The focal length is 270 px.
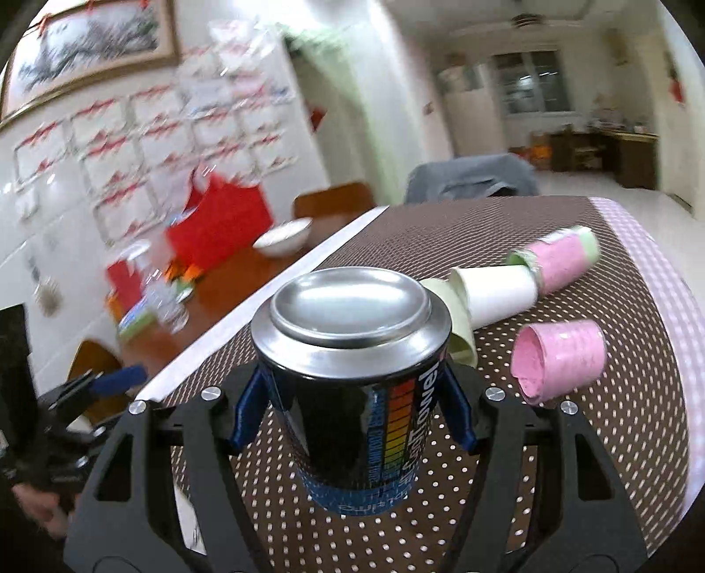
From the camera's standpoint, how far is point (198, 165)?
3.334 feet

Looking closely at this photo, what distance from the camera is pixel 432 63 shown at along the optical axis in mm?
2971

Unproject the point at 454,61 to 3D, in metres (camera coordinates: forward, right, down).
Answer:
(2.844, 1.486, -3.132)

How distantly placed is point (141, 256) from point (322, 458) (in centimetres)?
60.4

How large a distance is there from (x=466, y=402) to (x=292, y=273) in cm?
54.0

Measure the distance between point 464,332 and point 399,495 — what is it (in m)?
0.133

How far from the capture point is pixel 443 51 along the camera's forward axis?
120.35 inches

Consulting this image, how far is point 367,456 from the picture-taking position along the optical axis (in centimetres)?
8.0

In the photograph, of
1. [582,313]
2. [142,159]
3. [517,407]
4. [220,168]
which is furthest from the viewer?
[220,168]

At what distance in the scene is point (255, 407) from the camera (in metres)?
0.081

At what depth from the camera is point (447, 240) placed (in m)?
0.504

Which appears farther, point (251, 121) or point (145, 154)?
point (251, 121)

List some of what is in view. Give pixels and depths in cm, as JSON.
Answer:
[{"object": "pink cup", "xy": [557, 359], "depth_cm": 15.0}, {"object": "dark blue cup", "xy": [352, 396], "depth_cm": 6.8}, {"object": "pink-wrapped cup", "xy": [562, 260], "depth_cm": 25.0}, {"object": "white cup", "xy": [493, 295], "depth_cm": 24.7}]

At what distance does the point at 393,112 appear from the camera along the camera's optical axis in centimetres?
212.9

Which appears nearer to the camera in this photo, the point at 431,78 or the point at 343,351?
the point at 343,351

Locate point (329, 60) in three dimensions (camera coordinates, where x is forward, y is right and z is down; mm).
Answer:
(1680, -183, -1732)

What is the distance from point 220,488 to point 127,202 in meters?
1.164

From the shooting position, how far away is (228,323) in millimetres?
472
